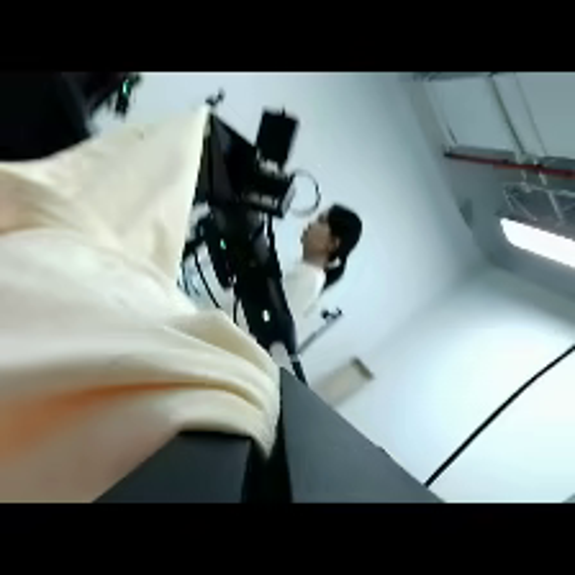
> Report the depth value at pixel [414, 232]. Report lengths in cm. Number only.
501.4
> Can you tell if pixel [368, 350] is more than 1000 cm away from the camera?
No
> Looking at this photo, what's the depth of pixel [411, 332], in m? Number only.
5.040
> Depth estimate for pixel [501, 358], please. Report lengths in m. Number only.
4.326
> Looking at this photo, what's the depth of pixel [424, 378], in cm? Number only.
459.1
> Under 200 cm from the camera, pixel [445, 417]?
No
